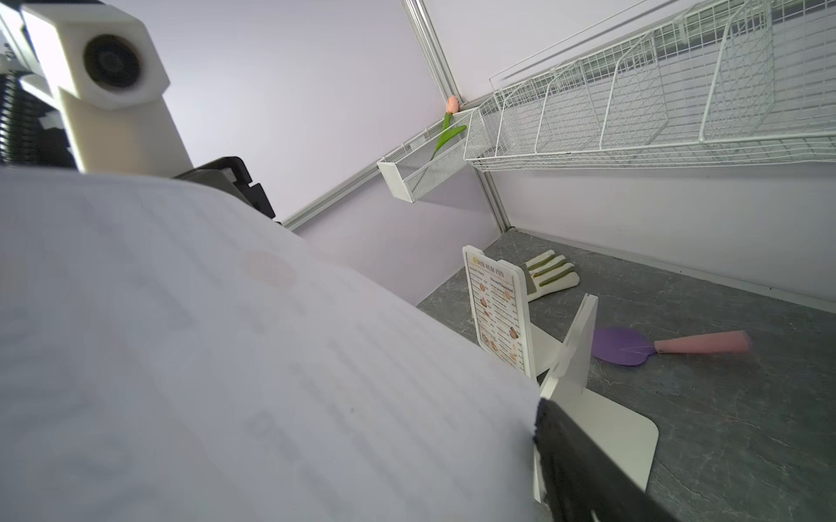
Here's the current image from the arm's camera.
Straight-line distance, gripper fingertips to the DIM SUM INN menu at [494, 278] in centimeters? Reply in plain English.
Distance from the fingertips to the DIM SUM INN menu at [494, 278]: 40.6 cm.

